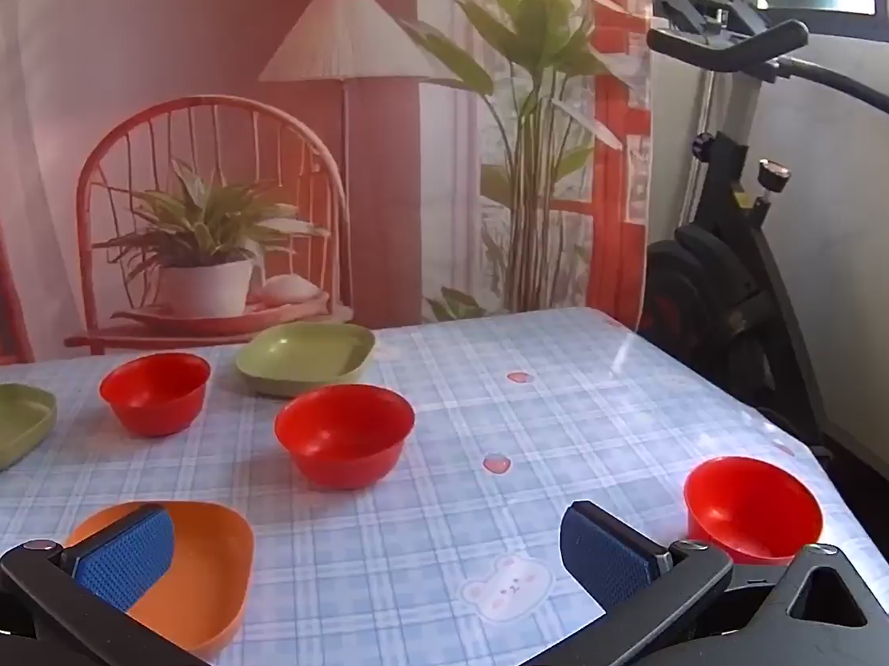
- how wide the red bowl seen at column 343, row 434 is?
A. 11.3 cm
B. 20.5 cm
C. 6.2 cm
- A
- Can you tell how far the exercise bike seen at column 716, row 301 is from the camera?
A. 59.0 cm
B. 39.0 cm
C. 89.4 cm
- C
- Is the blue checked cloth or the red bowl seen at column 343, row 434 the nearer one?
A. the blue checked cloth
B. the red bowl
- A
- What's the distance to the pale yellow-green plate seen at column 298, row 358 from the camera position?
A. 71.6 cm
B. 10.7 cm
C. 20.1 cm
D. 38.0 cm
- A
